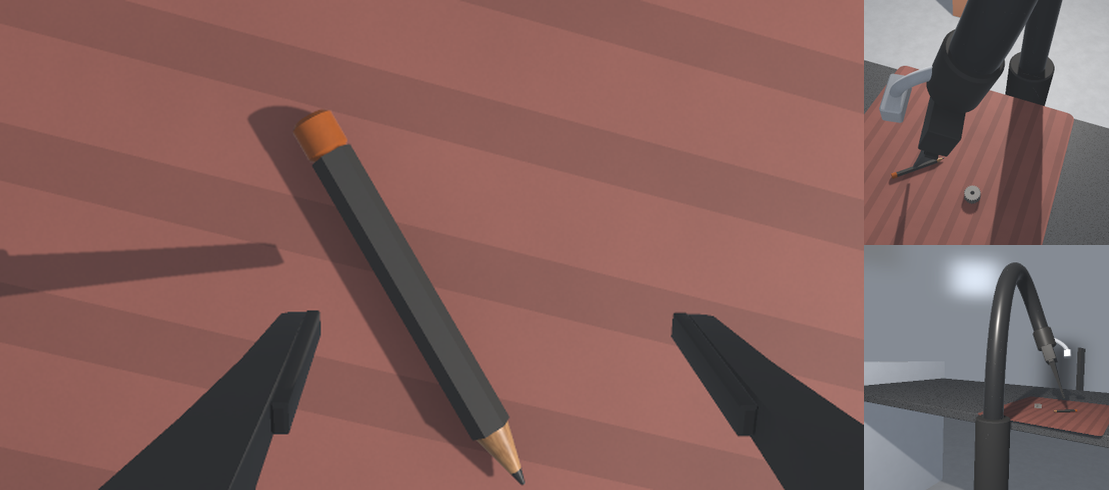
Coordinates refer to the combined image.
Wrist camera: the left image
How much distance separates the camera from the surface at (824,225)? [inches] Maybe 7.5 in.
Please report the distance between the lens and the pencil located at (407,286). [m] Approximately 0.170 m.
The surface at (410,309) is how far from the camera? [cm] 17.0 cm or so.
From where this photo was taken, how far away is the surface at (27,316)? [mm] The surface at (27,316) sits about 169 mm away.
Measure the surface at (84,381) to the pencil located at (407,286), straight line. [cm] That's roughly 6.7 cm.
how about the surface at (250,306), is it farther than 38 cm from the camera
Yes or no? No.
